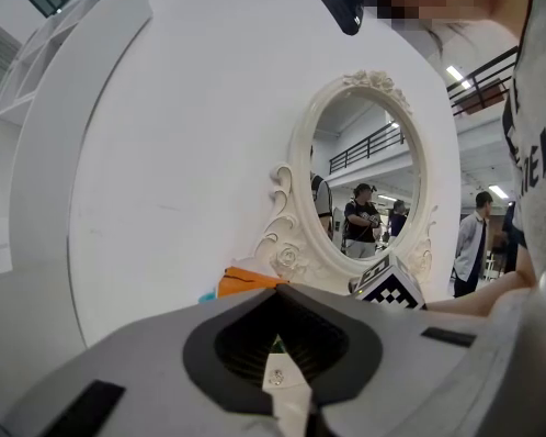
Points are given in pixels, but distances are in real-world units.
Distance (point (254, 139), point (338, 170)):
26.1 cm
lens-to-point (178, 69) distance:
38.0 cm
point (254, 139) distance to camera:
41.9 cm
nearer the camera, point (266, 292) or point (347, 154):
point (266, 292)
point (330, 135) depth from viewpoint:
45.4 cm
true distance point (347, 154) to point (330, 135):
7.9 cm
depth at point (338, 170):
47.1 cm
